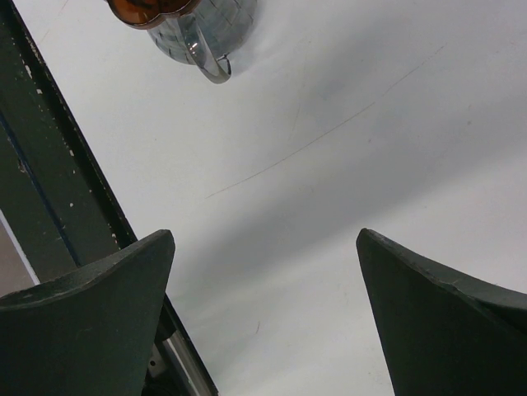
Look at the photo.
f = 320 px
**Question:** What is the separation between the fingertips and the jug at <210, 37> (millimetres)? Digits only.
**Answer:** 194

